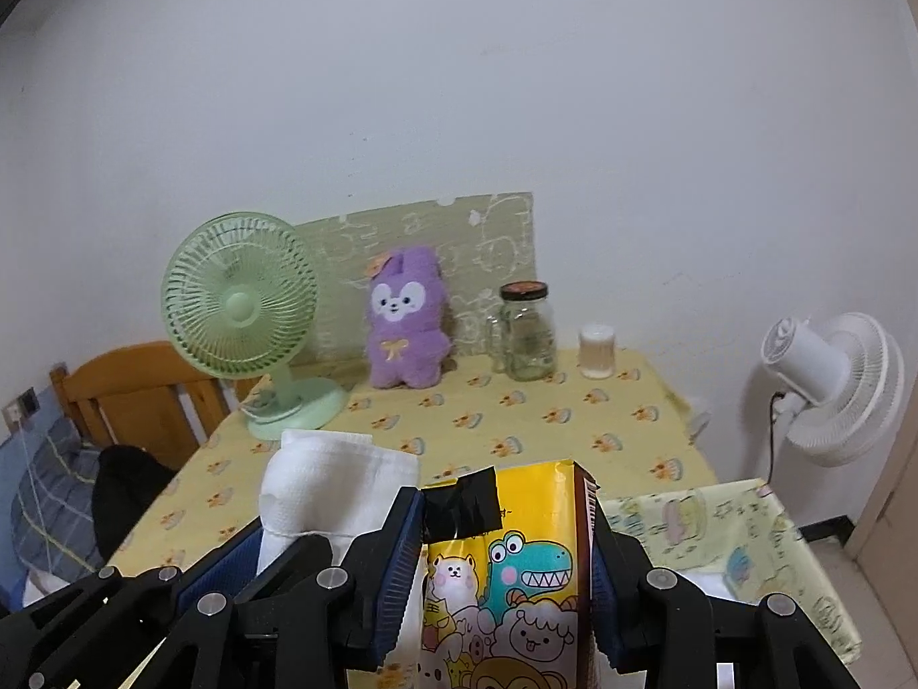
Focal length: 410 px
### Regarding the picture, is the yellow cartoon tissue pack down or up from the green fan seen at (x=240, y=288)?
down

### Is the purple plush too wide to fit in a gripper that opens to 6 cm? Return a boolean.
true

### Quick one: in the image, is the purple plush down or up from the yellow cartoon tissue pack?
up

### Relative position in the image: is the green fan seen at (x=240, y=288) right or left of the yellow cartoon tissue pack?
left

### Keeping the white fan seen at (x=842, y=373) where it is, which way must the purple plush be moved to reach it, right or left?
right

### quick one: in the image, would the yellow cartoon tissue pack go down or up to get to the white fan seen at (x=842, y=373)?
up

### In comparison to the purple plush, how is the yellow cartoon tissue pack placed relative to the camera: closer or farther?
closer

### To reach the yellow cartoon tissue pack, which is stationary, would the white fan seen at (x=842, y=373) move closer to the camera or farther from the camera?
closer

